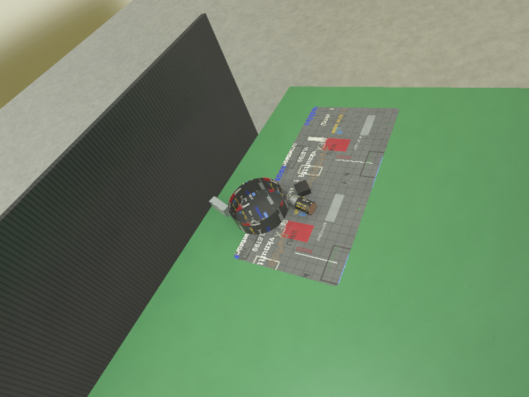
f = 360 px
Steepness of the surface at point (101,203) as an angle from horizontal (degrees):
90
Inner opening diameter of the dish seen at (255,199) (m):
0.145
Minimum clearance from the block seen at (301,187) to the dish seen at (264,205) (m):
0.031
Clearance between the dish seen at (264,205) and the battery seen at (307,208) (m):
0.007
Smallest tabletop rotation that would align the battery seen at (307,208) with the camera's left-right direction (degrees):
40
